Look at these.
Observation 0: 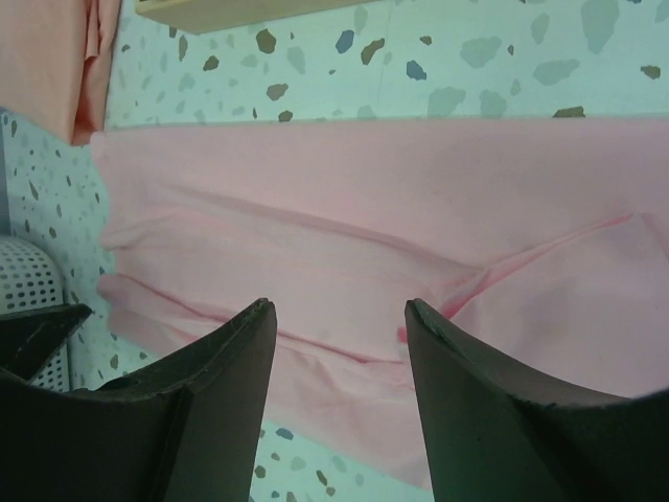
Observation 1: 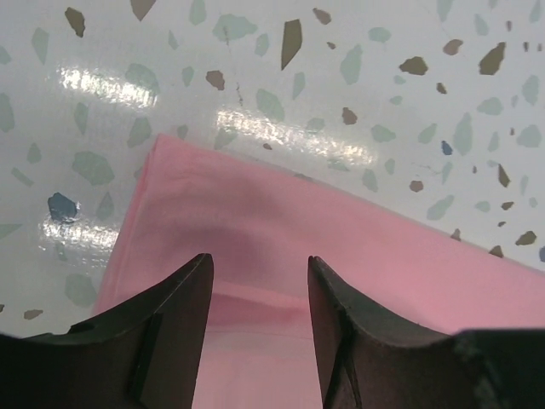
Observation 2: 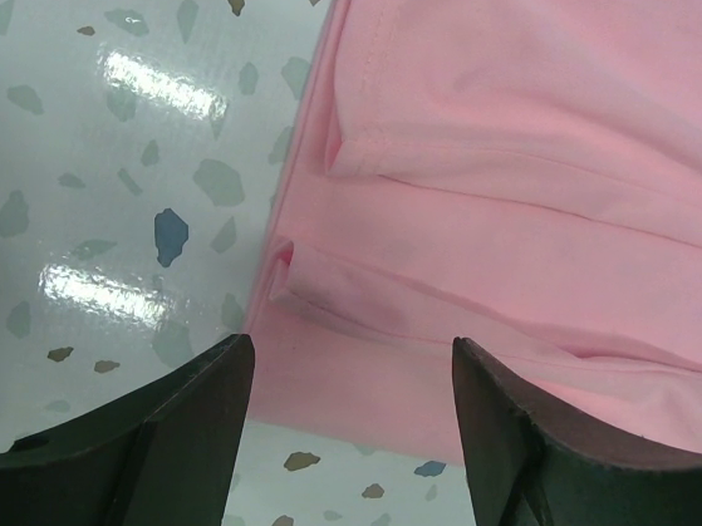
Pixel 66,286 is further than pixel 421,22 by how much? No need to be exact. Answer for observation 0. 12 inches.
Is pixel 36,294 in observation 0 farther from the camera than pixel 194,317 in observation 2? Yes.
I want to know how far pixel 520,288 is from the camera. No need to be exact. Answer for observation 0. 9 inches.
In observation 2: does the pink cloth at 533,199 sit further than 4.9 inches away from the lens Yes.
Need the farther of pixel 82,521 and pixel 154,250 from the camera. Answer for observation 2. Pixel 154,250.
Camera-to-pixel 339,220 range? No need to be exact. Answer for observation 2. 8 inches.
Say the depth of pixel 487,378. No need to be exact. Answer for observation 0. 3 inches.
